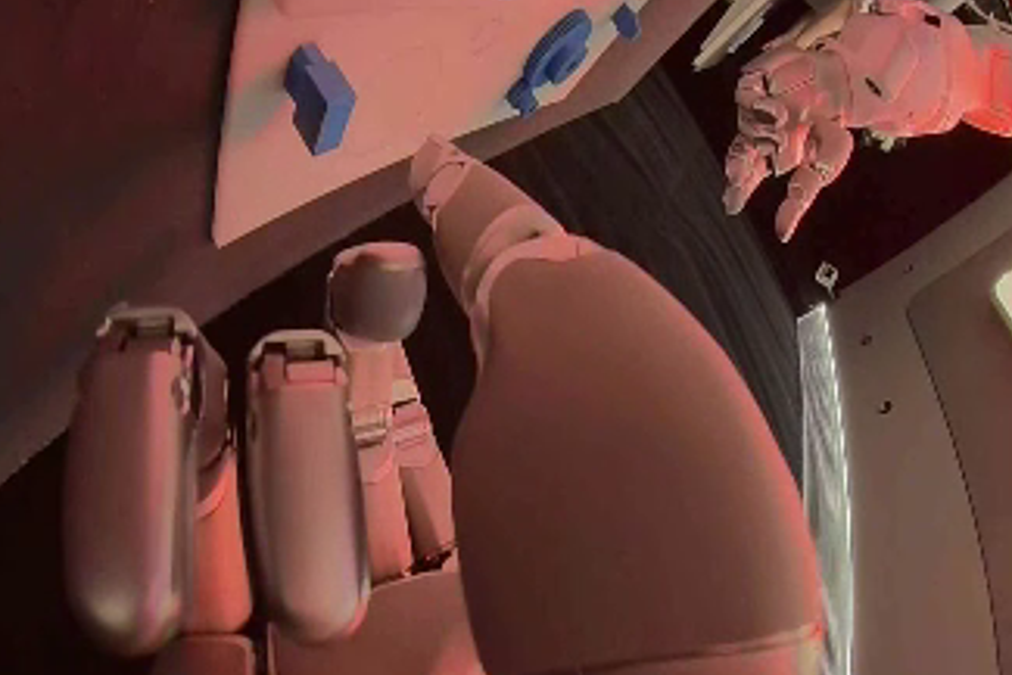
Measured end to end, the blue block @ column 322, row 97 is approximately 0.031 m.
The blue block @ column 322, row 97 is at a depth of 0.123 m.
